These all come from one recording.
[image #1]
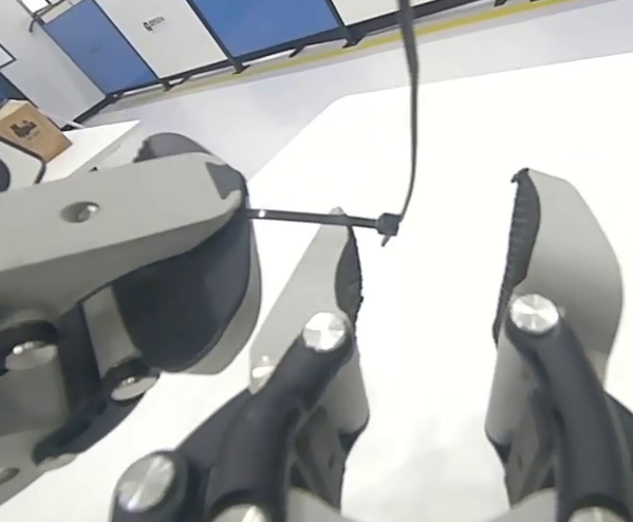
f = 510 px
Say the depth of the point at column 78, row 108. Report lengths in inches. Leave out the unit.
181.8

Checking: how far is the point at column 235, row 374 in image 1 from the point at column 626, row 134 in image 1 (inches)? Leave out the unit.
13.7

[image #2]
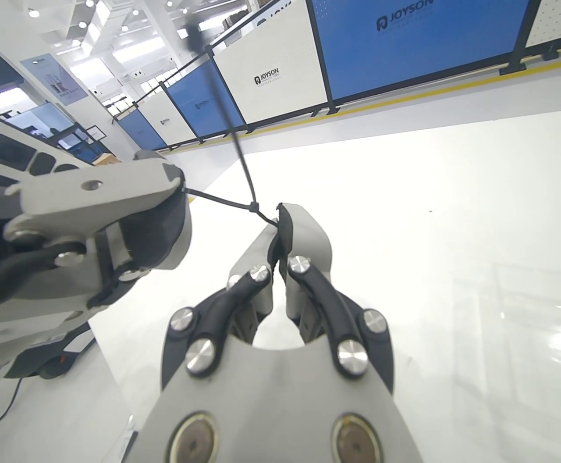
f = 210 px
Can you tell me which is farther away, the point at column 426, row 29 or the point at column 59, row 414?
point at column 426, row 29

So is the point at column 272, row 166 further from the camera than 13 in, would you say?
Yes

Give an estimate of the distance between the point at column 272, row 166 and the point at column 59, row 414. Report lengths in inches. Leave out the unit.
70.7

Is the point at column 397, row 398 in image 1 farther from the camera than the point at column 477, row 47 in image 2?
No

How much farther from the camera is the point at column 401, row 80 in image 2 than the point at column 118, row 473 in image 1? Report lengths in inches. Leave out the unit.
55.4

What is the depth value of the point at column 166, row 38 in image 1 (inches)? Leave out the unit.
145.5

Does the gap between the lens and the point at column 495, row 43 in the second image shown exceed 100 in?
No

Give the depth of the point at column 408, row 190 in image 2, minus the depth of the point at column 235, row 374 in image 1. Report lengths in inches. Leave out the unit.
-3.9

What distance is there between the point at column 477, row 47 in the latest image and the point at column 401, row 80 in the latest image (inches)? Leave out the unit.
19.6

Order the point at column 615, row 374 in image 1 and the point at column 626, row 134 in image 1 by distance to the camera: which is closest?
point at column 615, row 374 in image 1

